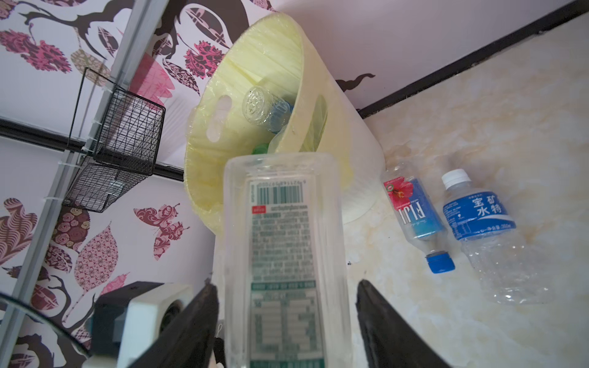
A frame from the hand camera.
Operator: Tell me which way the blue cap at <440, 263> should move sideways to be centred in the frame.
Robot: left
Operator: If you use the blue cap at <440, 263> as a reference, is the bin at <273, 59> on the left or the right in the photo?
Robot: left
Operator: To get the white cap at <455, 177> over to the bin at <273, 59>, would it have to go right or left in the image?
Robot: left
